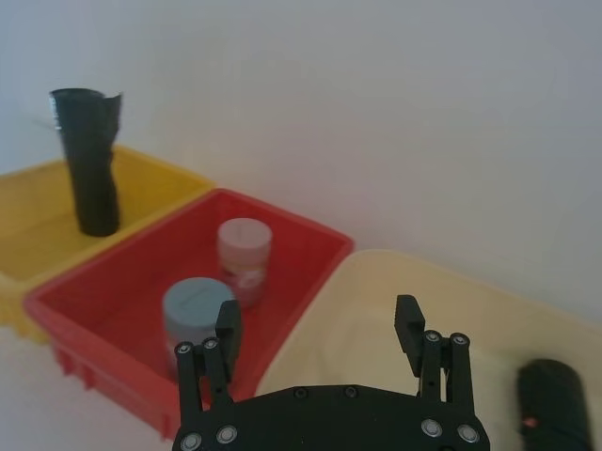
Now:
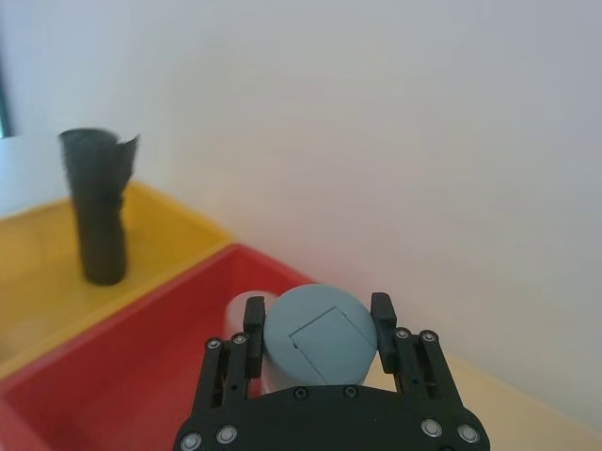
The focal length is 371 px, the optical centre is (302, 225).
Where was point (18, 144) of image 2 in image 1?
out of view
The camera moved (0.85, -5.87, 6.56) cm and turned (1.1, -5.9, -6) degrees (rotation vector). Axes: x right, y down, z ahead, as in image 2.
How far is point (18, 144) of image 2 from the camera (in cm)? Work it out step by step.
Match in image 1: out of view, so can't triangulate
Depth: about 56.2 cm
